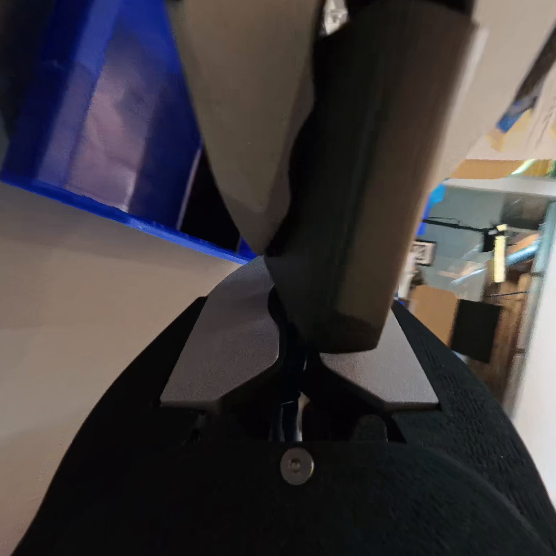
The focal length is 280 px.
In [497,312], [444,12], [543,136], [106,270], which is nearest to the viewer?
[444,12]

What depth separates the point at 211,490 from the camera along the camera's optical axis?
49 millimetres

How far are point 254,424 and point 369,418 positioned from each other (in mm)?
31

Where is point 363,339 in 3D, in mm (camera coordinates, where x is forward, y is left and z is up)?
(65, -20, -14)

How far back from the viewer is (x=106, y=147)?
222mm

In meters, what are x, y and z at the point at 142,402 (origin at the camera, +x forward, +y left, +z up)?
(0.068, 0.030, -0.028)

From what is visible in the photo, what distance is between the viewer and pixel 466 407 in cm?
6.1

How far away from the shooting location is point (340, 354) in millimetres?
74

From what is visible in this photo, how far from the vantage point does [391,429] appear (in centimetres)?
6.1

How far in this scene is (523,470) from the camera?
0.05 m

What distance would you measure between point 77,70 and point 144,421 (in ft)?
0.59

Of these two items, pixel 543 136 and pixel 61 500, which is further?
pixel 543 136

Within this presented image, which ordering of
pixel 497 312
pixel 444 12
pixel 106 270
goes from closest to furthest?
pixel 444 12, pixel 106 270, pixel 497 312

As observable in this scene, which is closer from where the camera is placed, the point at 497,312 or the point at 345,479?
the point at 345,479

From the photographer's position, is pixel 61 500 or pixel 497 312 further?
pixel 497 312

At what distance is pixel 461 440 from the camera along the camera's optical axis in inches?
2.20

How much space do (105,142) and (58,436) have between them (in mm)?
238

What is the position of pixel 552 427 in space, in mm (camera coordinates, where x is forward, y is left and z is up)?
(2919, -2992, -1620)

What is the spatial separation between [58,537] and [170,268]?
28.0 cm

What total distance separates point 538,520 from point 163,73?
0.33 metres

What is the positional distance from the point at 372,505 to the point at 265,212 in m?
0.06

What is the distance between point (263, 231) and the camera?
0.07 metres

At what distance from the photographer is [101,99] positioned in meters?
0.21
